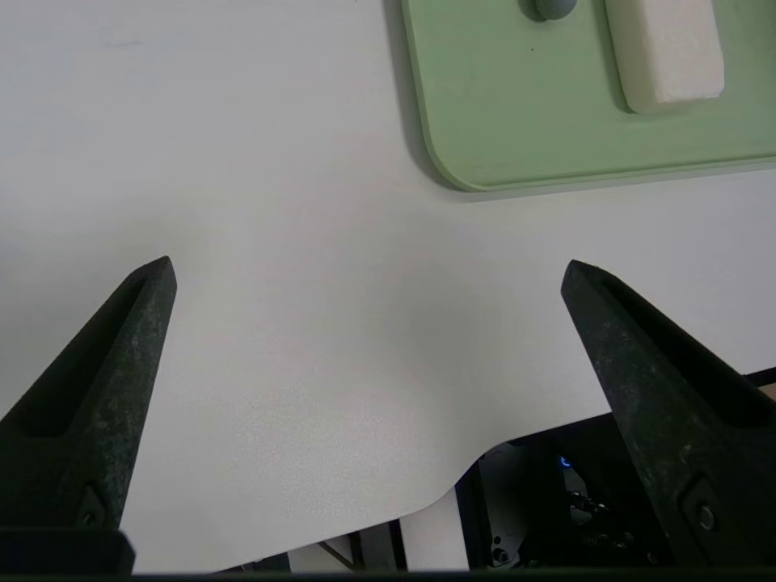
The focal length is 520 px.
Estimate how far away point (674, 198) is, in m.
0.34
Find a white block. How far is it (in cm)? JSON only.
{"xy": [664, 48], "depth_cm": 31.0}
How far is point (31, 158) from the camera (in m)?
0.24
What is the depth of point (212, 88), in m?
0.26
